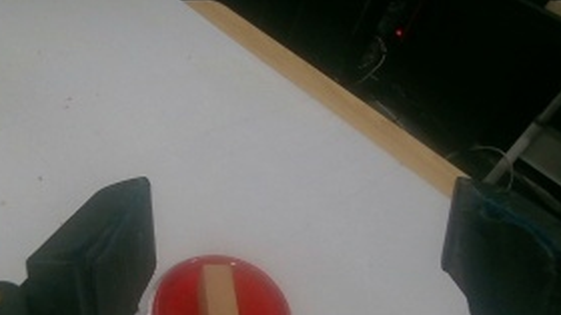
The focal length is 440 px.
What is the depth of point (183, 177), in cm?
32.3
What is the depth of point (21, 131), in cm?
31.0
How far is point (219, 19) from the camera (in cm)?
57.5
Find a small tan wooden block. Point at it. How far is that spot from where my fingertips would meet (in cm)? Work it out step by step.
Where the fingertips would meet: at (300, 217), depth ~ 11.2 cm
Small tan wooden block: at (217, 303), depth ~ 21.2 cm
Forward = object depth - fingertip depth = 21.2 - 11.2 = 10.0 cm
Right of the fingertips ~ -3.2 cm
Down from the fingertips ~ 4.8 cm
Distance = sqrt(forward**2 + right**2 + down**2) = sqrt(10.0**2 + (-3.2)**2 + 4.8**2) = 11.5 cm
